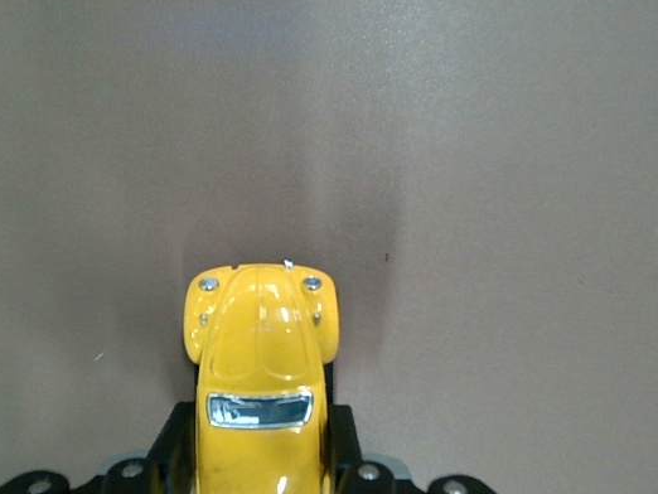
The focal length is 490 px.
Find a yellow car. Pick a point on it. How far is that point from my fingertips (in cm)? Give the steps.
Where the fingertips would meet: pixel (265, 431), depth ≈ 16.4 cm
Yellow car: pixel (260, 321), depth ≈ 13.6 cm
Forward = object depth - fingertip depth = 13.6 - 16.4 = -2.8 cm
Right of the fingertips ≈ 0.0 cm
Down from the fingertips ≈ -4.1 cm
Distance = sqrt(forward^2 + right^2 + down^2) = sqrt((-2.8)^2 + 0.0^2 + (-4.1)^2) = 5.0 cm
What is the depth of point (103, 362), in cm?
16.3
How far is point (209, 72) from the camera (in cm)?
15.3
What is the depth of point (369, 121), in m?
0.156
